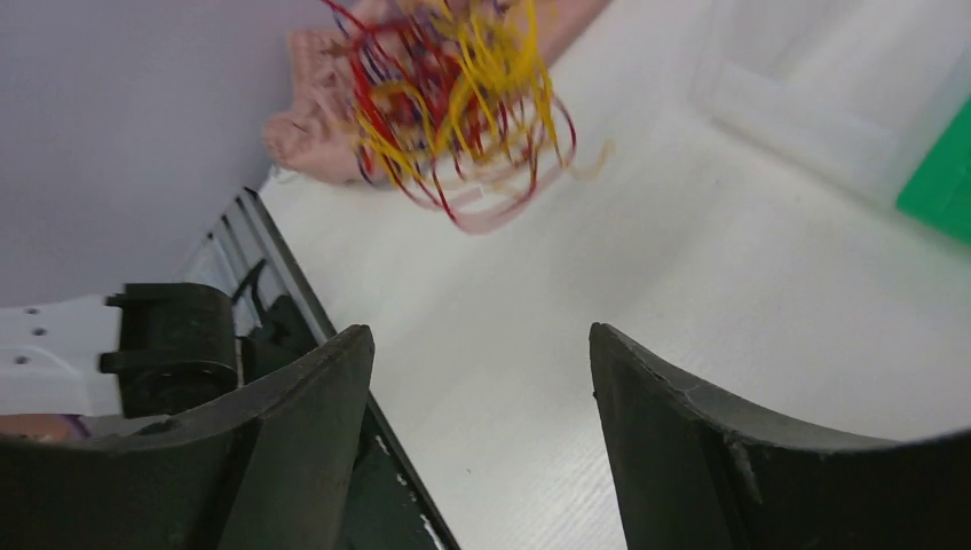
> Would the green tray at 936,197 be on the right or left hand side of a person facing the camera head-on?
left
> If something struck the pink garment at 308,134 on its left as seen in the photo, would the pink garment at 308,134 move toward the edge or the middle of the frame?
the middle
